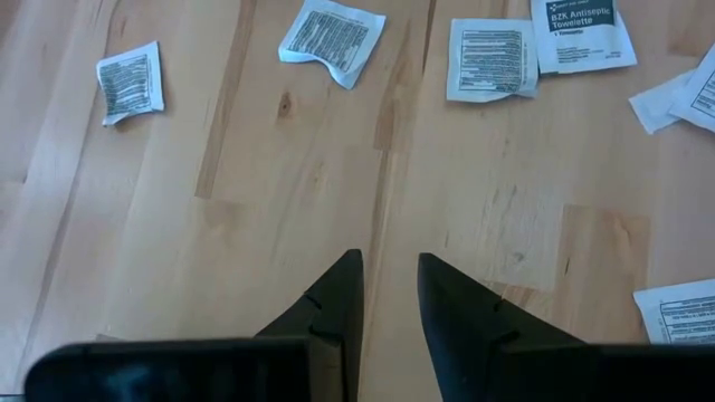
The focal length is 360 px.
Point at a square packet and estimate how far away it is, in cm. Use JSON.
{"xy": [493, 73], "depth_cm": 21.1}
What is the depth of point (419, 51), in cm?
22.2
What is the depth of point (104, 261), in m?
0.23
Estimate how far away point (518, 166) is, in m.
0.20
